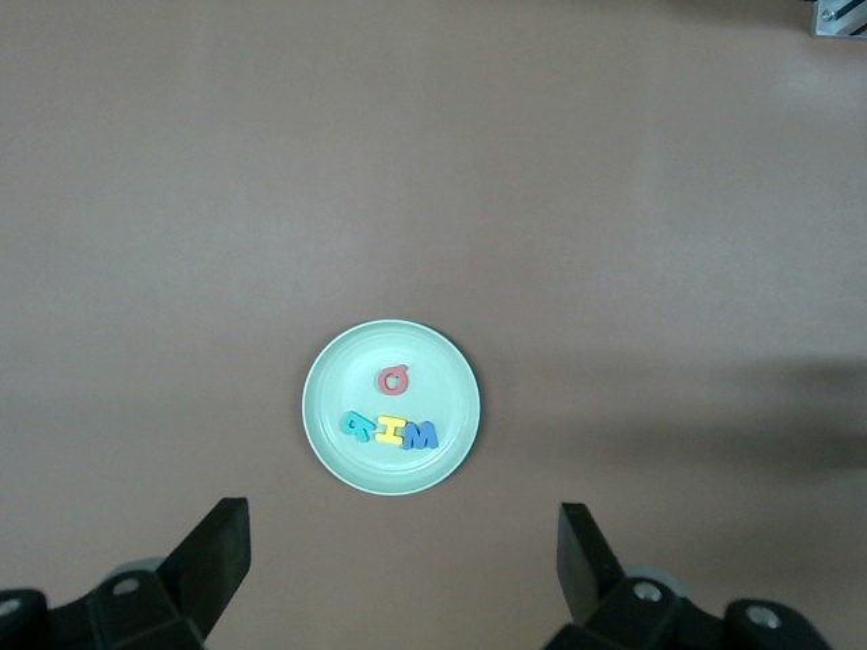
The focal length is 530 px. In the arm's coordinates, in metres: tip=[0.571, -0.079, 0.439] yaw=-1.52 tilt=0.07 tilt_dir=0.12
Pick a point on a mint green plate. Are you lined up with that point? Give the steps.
Mint green plate: pixel (440, 396)
Going straight down, the gripper lands at: (431, 376)
Error right in the picture ≈ 0.010 m
Error up in the picture ≈ -0.023 m
Picture right, in the arm's axes = (cos(yaw), sin(yaw)) = (cos(-1.52), sin(-1.52)) = (0.051, -0.999)
Picture up, in the arm's axes = (-sin(yaw), cos(yaw)) = (0.999, 0.051)
Move = error right · picture right + error up · picture up = 0.010 · (0.051, -0.999) + (-0.023) · (0.999, 0.051) = (-0.022, -0.011) m
New position = tip + move = (0.571, -0.079) + (-0.022, -0.011) = (0.549, -0.090) m
Length of the move = √((-0.022)² + (-0.011)²) = 0.025 m
Lined up (within 0.02 m)? 0.025 ≥ 0.02, so no
